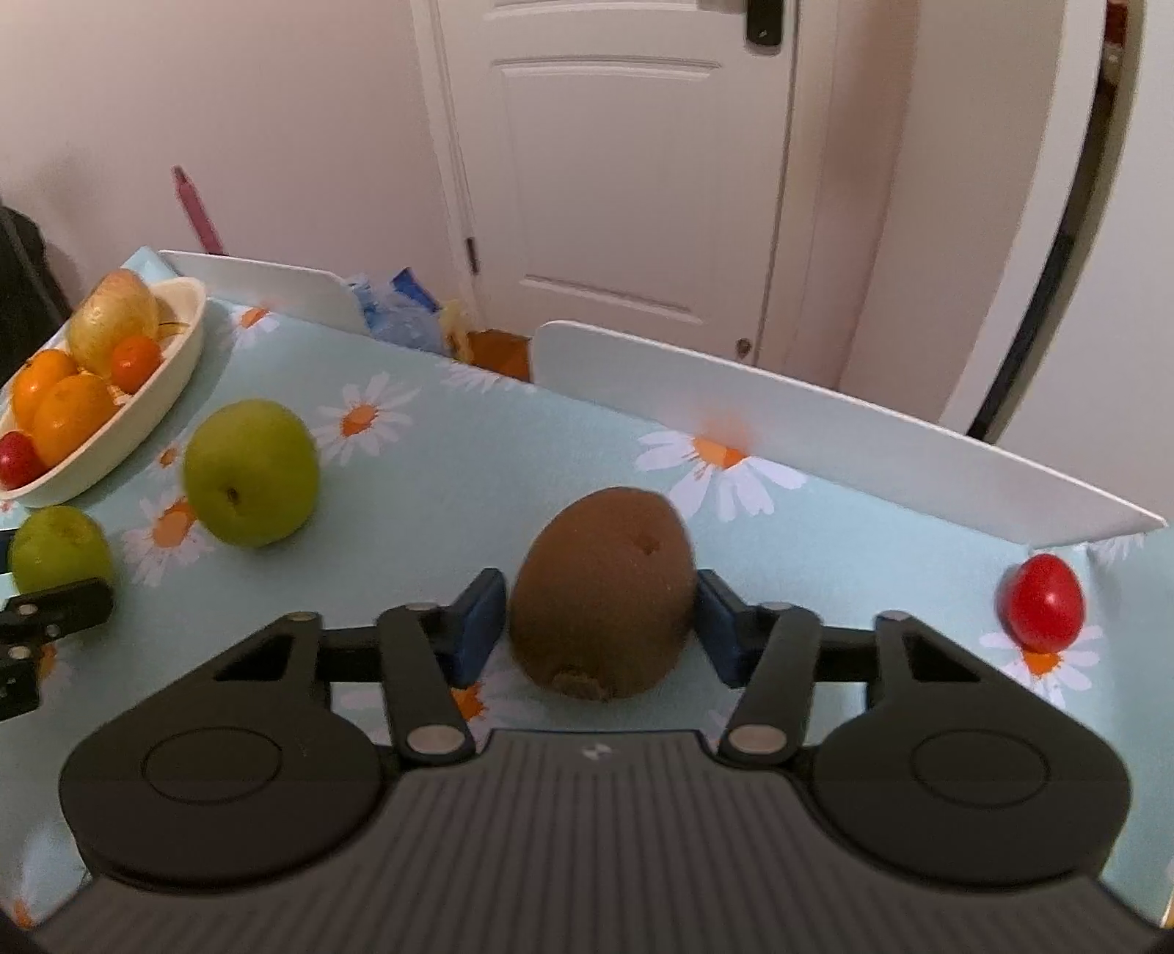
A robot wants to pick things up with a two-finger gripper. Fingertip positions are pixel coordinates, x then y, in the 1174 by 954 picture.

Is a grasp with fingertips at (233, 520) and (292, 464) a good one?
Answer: No

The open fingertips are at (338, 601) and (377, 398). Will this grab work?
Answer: No

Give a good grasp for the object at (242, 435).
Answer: [[192, 556], [335, 429]]

